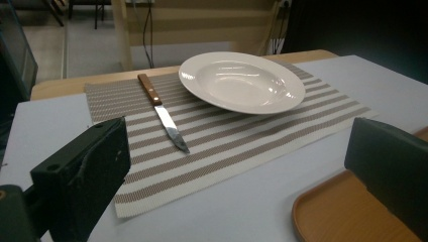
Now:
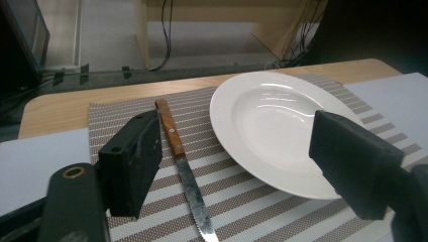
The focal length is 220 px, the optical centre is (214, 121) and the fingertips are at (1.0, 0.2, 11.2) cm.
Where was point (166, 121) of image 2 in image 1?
[146, 85]
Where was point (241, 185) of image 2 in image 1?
[206, 119]
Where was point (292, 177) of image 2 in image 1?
[245, 107]
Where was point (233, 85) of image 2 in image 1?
[197, 60]
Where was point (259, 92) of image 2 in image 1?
[219, 66]
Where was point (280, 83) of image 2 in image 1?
[236, 60]
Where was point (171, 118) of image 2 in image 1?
[150, 83]
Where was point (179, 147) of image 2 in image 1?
[157, 98]
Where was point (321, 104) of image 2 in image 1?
[268, 70]
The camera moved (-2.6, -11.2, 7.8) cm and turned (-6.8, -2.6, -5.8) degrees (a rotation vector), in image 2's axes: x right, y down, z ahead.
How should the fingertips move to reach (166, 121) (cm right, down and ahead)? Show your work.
Match in image 1: (146, 85)
Lens distortion: small
Without the rotation = (146, 85) rotated by (6.8, 2.6, 5.8) degrees = (160, 52)
Shift in y = 52 - 121 = -69 px
Pixels from centre = 52 - 121 = -69 px
Depth = (focal length * move down - pixels from centre * move ahead) / shift = (220 * (-11.2) - (-69) * 7.8) / (-69) = (-2464 - (-538.2)) / (-69) = -1925.8 / (-69) = 27.9 cm
Right of the camera = (x - centre x) * depth / focal length = (166 - 214) * 27.9 / 220 = -6.1 cm
Down from the camera = (y - centre y) * depth / focal length = (121 - 121) * 27.9 / 220 = 0.0 cm
Offset = (right, down, depth) - fingertips = (-6.1, 0.0, 27.9) - (1.0, 0.2, 11.2) = (-7.1, -0.2, 16.7) cm
Would the fingertips close on that exact spot? no
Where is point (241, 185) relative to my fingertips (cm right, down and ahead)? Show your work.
Match in image 1: (206, 119)
Lens distortion: small
Without the rotation = (206, 119) rotated by (6.8, 2.6, 5.8) degrees = (218, 92)
Shift in y = 92 - 185 = -93 px
Pixels from centre = 92 - 121 = -29 px
Depth = (focal length * move down - pixels from centre * move ahead) / shift = (220 * (-11.2) - (-29) * 7.8) / (-93) = (-2464 - (-226.2)) / (-93) = -2237.8 / (-93) = 24.1 cm
Right of the camera = (x - centre x) * depth / focal length = (241 - 214) * 24.1 / 220 = 3.0 cm
Down from the camera = (y - centre y) * depth / focal length = (185 - 121) * 24.1 / 220 = 7.0 cm
Offset = (right, down, depth) - fingertips = (3.0, 7.0, 24.1) - (1.0, 0.2, 11.2) = (2.0, 6.8, 12.9) cm
Would the fingertips close on that exact spot? no
